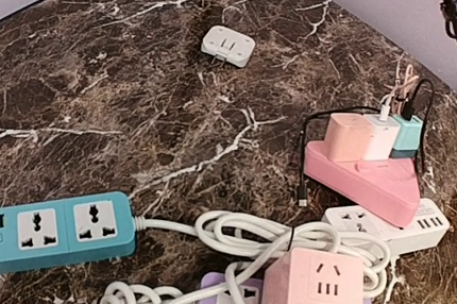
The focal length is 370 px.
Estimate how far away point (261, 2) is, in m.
0.562
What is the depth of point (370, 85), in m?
0.490
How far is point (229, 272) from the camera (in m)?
0.275
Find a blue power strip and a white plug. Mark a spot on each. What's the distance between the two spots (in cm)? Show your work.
Blue power strip: pixel (84, 229), depth ~ 28.8 cm
White plug: pixel (229, 46), depth ~ 45.7 cm
Offset across the image ~ 25.3 cm
Depth offset = 45.7 - 28.8 = 16.9 cm
Total distance = sqrt(offset across the image**2 + depth offset**2) = sqrt(25.3**2 + 16.9**2) = 30.4 cm
